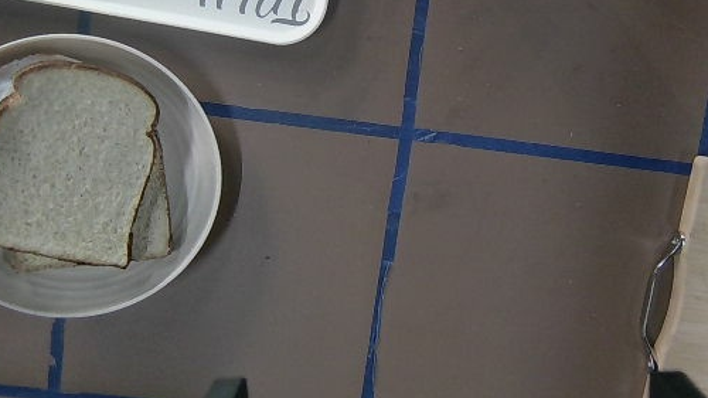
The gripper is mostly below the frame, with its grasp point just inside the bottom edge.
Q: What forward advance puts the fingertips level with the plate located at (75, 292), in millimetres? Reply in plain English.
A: Ignoring sideways offset, the plate located at (75, 292) is ahead of the fingertips along the tool axis by 322mm.
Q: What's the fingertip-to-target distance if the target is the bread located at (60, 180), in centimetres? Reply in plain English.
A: From the end effector fingertips to the bread located at (60, 180) it is 39.6cm.
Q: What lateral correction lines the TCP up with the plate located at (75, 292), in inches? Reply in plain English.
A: To line the gripper up with the plate located at (75, 292), it needs to move 9.9in left.
